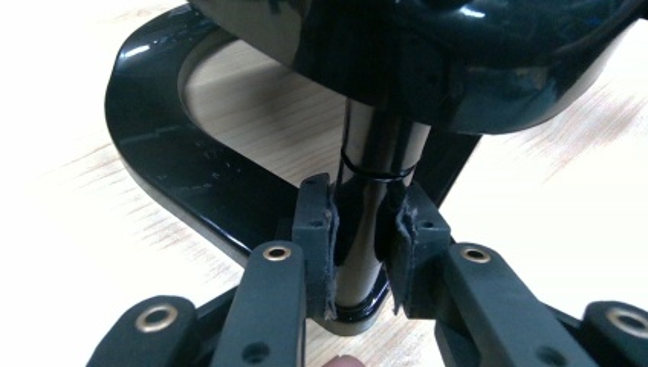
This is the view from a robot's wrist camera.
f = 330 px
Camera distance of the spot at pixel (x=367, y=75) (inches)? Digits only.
2.0
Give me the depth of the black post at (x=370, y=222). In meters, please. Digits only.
0.085
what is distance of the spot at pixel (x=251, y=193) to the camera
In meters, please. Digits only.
0.118
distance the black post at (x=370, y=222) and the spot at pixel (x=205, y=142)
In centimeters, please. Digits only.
8.7
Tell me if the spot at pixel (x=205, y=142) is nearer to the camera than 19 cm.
Yes.
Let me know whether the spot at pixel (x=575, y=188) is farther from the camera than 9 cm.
Yes.
